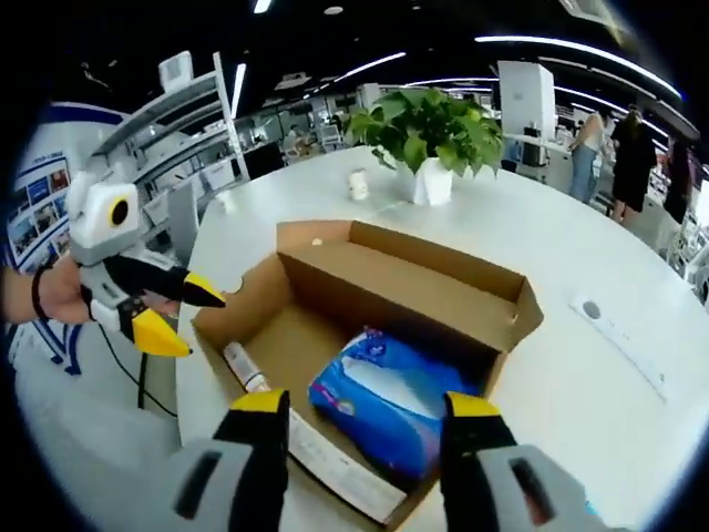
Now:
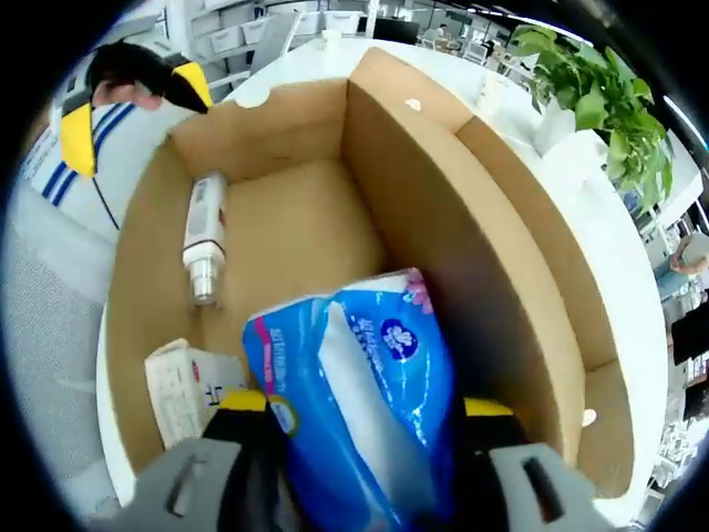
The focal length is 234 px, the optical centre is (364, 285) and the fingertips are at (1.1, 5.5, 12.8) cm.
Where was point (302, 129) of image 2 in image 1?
[268, 292]
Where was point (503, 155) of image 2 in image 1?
[383, 236]
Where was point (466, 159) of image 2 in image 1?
[363, 255]
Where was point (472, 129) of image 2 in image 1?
[357, 230]
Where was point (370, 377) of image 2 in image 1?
[375, 367]
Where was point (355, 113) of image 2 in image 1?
[290, 269]
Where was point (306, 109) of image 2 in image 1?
[264, 280]
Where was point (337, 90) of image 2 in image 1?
[275, 261]
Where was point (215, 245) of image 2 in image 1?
[261, 374]
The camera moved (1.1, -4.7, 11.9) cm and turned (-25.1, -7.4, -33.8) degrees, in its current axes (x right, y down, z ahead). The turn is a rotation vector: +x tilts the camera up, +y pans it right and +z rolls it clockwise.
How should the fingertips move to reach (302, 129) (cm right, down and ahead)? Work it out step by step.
Match in image 1: (268, 292)
Lens distortion: too large to triangulate
Depth ≈ 16.0 cm
Right of the camera ≈ -5.2 cm
Down from the camera ≈ -13.2 cm
Offset = (right, down, depth) - fingertips = (-5.2, -13.2, 16.0) - (1.1, 5.5, 12.8) = (-6.3, -18.7, 3.2) cm
Is that point where the fingertips would close? no
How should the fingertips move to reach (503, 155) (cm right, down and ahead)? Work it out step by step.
Match in image 1: (383, 236)
Lens distortion: too large to triangulate
Depth ≈ 18.1 cm
Right of the camera ≈ 14.2 cm
Down from the camera ≈ -13.3 cm
Offset = (right, down, depth) - fingertips = (14.2, -13.3, 18.1) - (1.1, 5.5, 12.8) = (13.1, -18.8, 5.3) cm
Is that point where the fingertips would close? no
